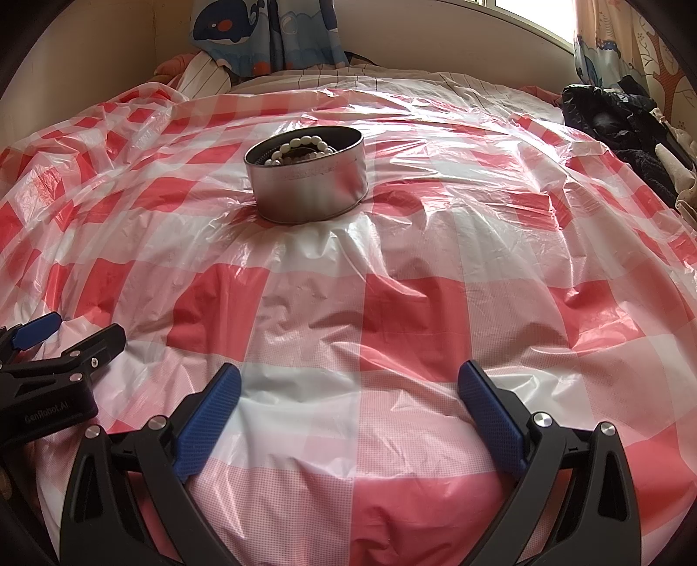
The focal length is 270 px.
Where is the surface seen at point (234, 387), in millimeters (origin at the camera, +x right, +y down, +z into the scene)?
(-48, 40, 100)

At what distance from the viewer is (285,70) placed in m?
0.66

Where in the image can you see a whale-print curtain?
(265, 31)

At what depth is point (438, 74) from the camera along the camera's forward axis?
0.61m

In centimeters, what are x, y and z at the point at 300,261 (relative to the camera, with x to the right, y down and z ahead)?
(-2.9, -1.7, 15.4)

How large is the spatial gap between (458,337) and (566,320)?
0.07 meters

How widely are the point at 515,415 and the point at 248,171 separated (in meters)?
0.21

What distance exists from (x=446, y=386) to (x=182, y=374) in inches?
4.88

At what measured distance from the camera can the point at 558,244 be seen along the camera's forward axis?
145 millimetres

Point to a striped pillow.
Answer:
(204,78)

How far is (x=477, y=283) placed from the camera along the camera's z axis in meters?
0.14

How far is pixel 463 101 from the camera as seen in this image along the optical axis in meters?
0.53

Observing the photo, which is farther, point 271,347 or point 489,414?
point 271,347

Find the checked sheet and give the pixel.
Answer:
(435, 261)

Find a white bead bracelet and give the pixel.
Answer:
(296, 147)

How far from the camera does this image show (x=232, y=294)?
0.14m

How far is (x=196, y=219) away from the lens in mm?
183

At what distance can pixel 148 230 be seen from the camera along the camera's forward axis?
167 millimetres

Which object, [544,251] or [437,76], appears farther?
[437,76]

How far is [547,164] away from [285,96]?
0.47 metres
